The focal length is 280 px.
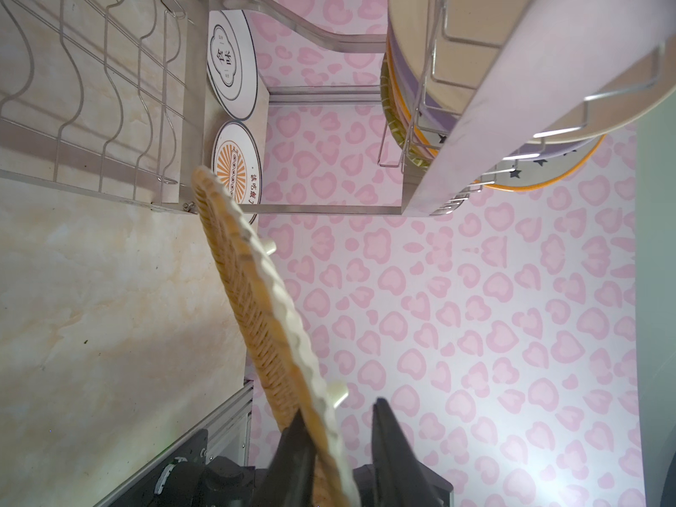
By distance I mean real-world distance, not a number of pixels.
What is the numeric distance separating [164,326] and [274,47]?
595 mm

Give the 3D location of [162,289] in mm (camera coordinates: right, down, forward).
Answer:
(-254, 48, 417)

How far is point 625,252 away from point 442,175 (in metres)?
0.823

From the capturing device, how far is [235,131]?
1.903 ft

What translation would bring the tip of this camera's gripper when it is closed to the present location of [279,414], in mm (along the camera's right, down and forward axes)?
(-37, 44, 85)

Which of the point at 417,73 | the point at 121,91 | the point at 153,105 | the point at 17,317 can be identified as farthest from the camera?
the point at 153,105

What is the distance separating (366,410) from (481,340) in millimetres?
335

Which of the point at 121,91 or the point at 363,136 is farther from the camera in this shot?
the point at 363,136

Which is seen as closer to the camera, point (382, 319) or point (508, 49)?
point (508, 49)

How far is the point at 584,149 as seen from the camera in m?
0.262

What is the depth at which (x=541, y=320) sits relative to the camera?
69.1 centimetres

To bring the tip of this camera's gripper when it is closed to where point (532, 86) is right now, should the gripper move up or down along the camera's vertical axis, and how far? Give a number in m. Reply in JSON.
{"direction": "up", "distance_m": 0.093}

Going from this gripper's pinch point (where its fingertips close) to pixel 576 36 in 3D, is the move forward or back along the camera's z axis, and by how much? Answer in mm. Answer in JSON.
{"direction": "back", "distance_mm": 35}

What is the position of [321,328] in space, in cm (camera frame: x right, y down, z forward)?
(-4.3, 18.6, 75.4)

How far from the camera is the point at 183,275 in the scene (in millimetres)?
459

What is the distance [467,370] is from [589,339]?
11.70 inches

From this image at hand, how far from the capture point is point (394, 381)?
2.361 ft

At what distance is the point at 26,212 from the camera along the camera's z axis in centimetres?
25.3

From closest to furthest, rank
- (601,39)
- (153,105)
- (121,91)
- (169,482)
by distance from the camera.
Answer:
(601,39) < (121,91) < (153,105) < (169,482)

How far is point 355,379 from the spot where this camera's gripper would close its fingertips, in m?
0.687

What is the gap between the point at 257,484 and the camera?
393 mm

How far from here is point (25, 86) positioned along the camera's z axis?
9.67 inches

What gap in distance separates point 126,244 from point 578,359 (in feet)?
3.065

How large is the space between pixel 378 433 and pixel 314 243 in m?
0.706

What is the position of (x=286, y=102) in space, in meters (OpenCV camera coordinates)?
(-0.143, -0.395, 0.794)

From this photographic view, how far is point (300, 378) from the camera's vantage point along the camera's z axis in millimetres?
77

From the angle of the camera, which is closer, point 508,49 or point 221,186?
point 508,49
